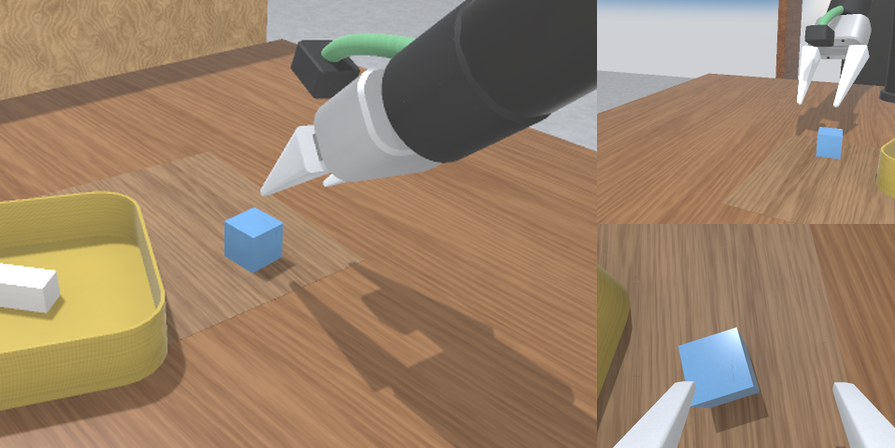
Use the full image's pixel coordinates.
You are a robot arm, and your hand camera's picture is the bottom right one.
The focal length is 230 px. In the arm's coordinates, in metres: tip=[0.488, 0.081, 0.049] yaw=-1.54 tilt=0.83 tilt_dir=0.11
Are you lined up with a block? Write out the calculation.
Block: pixel (718, 369)
Spot straight below the gripper: (772, 397)
Offset right in the picture ~ -0.027 m
Offset up in the picture ~ 0.013 m
Picture right, in the arm's axes = (cos(yaw), sin(yaw)) = (cos(-1.54), sin(-1.54)) = (0.031, -1.000)
Picture up, in the arm's axes = (-sin(yaw), cos(yaw)) = (1.000, 0.031)
Move = offset right * picture right + offset up * picture up = -0.027 * (0.031, -1.000) + 0.013 * (1.000, 0.031) = (0.012, 0.027) m
Goal = tip + move = (0.488, 0.081) + (0.012, 0.027) = (0.500, 0.108) m
Length of the move = sqrt(0.012**2 + 0.027**2) = 0.030 m
Lined up (within 0.02 m)? 0.030 >= 0.02, so no
